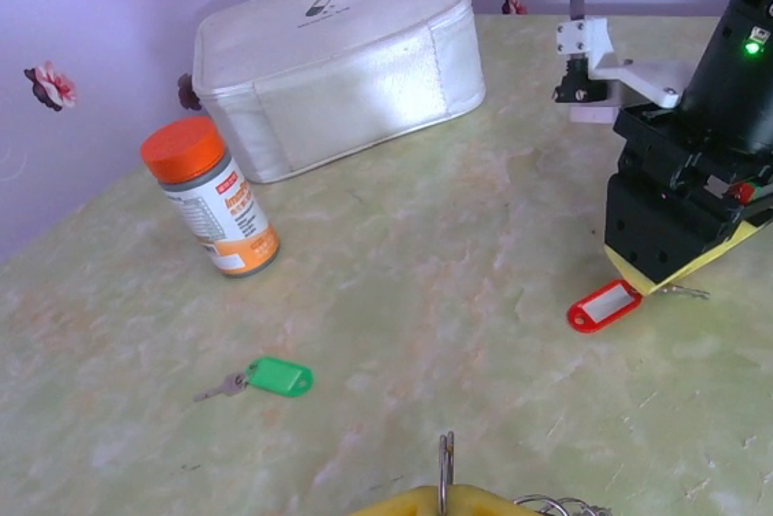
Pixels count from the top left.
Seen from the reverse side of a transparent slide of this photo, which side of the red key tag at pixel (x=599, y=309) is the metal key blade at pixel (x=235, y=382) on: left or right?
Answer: Right.
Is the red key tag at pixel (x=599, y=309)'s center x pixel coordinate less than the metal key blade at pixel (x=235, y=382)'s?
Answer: No.
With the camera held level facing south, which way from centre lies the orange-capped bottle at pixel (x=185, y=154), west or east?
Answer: East.
